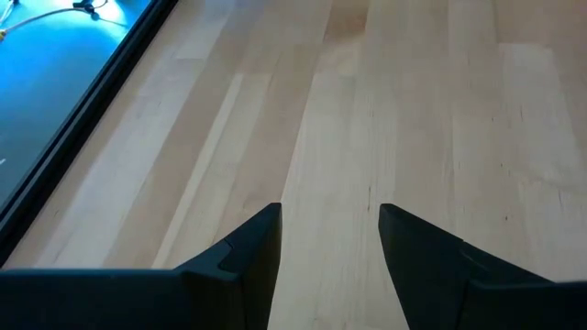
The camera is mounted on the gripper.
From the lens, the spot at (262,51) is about 359 mm away.
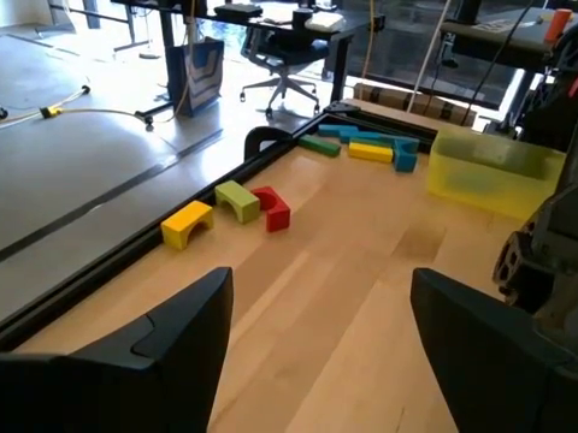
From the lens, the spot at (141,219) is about 1911 mm away.
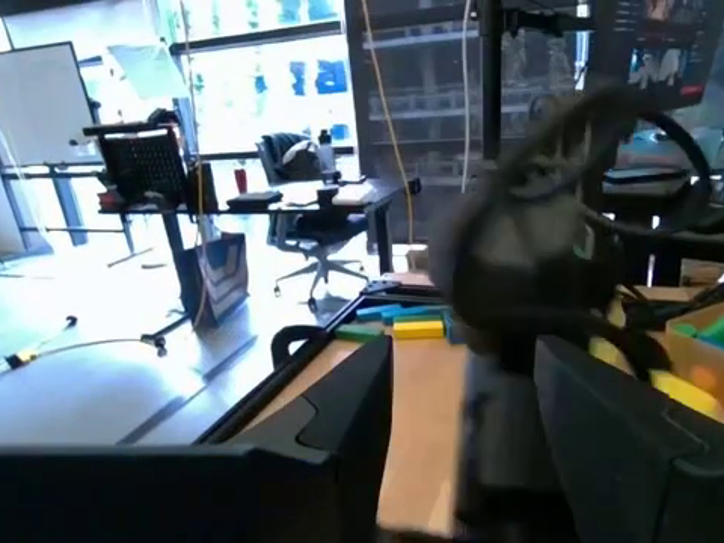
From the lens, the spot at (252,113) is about 3892 mm away.
